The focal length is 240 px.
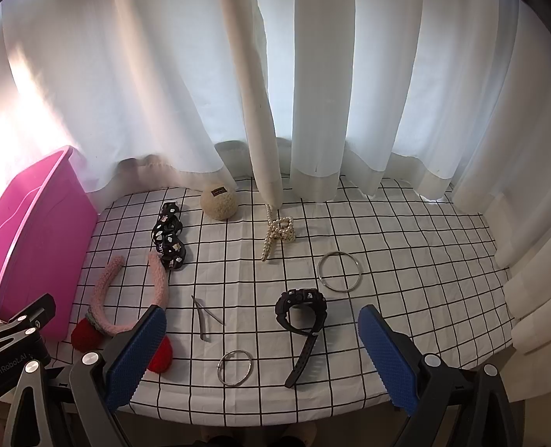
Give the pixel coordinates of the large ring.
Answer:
(340, 271)

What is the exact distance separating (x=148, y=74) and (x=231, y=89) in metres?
0.14

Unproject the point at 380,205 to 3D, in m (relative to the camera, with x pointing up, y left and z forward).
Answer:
(0.038, -0.209, 0.449)

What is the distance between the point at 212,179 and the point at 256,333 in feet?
0.89

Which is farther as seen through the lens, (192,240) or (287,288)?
(192,240)

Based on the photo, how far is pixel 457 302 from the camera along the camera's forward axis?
0.32 metres

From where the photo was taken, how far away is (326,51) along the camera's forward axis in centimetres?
24.3

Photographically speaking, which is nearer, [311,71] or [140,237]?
[311,71]

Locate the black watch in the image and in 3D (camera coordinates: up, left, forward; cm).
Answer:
(302,312), at (-12.5, -3.9, 32.2)

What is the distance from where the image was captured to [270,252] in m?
0.38

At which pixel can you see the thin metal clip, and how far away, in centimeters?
(200, 320), 31.1 centimeters

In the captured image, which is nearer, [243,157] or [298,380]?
[298,380]

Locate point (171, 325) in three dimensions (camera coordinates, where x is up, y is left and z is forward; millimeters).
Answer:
(-146, 151, 303)

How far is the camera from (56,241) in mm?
279

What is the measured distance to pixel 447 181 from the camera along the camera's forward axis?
1.351 ft

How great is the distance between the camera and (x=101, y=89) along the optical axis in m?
0.29

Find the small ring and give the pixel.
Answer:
(235, 368)

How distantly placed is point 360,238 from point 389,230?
6.7cm

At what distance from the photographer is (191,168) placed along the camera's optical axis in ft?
1.33

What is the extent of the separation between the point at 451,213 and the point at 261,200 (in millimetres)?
430

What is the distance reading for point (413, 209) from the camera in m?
0.45
